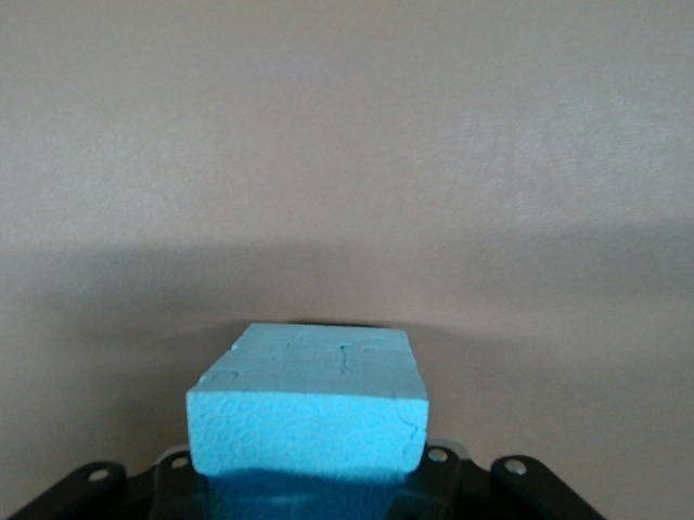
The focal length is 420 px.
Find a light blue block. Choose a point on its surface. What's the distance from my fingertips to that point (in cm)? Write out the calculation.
Where the fingertips would meet: at (321, 414), depth ≈ 16.4 cm
Light blue block: at (301, 400), depth ≈ 10.1 cm
Forward = object depth - fingertip depth = 10.1 - 16.4 = -6.3 cm
Right of the fingertips ≈ -0.1 cm
Down from the fingertips ≈ -2.6 cm
Distance = √(forward² + right² + down²) = √((-6.3)² + (-0.1)² + (-2.6)²) = 6.8 cm
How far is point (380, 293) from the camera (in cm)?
17.7
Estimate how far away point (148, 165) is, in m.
0.18
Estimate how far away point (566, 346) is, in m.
0.18
